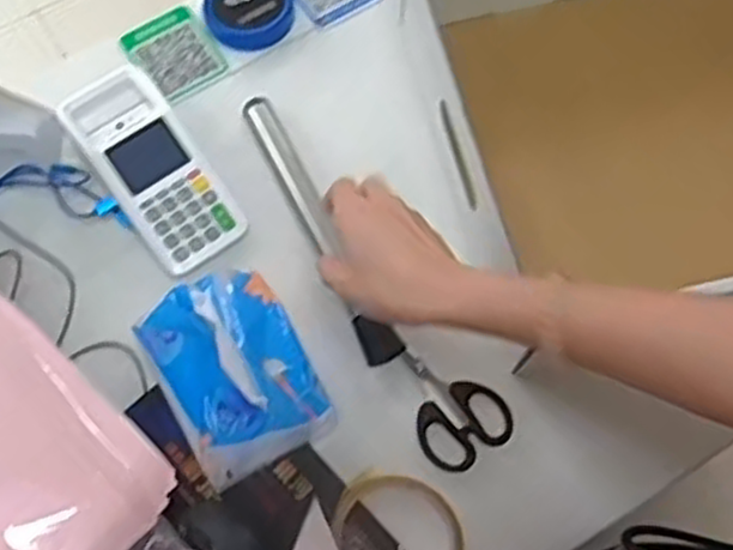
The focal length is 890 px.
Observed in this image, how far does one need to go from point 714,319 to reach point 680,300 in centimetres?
1.7

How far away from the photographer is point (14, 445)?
0.41 meters

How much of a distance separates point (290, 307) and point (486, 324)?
211 mm

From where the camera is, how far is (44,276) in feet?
2.13

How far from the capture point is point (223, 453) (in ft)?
1.91

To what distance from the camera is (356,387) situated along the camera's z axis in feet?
2.10

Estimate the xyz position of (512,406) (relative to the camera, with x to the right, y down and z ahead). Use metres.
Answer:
(0.103, 0.094, 0.638)

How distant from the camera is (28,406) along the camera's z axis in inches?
16.56

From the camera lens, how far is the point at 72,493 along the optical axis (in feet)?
1.38

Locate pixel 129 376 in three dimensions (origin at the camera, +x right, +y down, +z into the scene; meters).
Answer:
(-0.172, 0.074, 0.637)

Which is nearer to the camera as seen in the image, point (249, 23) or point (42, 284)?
point (42, 284)

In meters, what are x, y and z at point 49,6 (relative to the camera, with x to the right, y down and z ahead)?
(-0.595, -0.504, 1.623)

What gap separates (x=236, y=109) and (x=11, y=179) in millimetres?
187

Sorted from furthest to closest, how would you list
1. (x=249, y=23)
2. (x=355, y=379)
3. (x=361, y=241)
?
1. (x=249, y=23)
2. (x=355, y=379)
3. (x=361, y=241)

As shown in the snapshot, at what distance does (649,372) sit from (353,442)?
25.0cm

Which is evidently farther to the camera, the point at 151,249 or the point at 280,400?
the point at 151,249

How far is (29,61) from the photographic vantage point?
60.42 inches

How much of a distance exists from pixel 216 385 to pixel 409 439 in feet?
0.46

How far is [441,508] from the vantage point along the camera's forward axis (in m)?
0.61

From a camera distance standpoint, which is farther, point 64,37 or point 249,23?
point 64,37

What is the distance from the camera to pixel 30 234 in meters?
0.65

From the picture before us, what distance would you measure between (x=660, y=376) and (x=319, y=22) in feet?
1.48

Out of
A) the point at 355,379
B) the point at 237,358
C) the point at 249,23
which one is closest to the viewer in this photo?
the point at 237,358
